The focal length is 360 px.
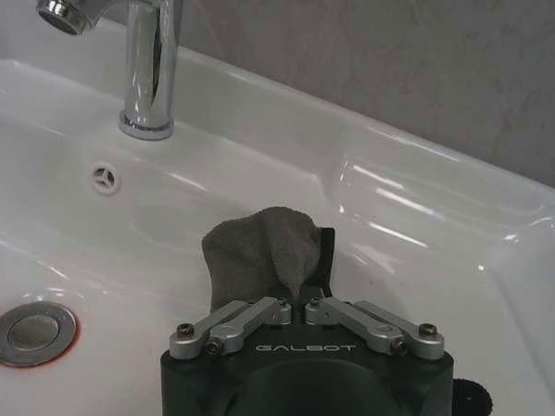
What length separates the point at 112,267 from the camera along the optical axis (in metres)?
0.318

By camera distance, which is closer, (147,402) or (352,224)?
(147,402)

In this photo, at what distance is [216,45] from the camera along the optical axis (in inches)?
14.32

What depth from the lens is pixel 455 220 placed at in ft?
1.116

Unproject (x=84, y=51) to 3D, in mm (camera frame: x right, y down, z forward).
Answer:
(-194, -158, 360)

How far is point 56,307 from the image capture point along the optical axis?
304mm

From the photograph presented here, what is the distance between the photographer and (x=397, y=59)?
1.111 feet

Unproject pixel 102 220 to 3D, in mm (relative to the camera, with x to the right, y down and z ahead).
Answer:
(-155, 11, 317)

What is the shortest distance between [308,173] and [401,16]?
0.164 meters

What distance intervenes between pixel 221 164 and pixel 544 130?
30.9cm

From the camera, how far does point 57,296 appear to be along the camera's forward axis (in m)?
0.309

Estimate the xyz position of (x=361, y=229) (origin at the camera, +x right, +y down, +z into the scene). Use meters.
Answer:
(0.074, 0.019, 0.320)

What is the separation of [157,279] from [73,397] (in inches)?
4.13

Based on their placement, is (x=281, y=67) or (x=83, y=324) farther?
(x=281, y=67)

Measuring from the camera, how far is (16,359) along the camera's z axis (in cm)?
27.0

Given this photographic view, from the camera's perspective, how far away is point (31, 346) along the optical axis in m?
0.280

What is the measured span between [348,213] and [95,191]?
225 mm

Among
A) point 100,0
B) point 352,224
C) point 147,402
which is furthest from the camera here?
point 352,224

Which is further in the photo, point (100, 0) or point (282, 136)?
point (282, 136)

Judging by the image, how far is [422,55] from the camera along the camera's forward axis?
13.11 inches

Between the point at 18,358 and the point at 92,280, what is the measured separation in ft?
0.248

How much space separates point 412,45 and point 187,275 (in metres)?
0.291

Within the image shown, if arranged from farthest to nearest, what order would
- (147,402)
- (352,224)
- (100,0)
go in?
1. (352,224)
2. (147,402)
3. (100,0)
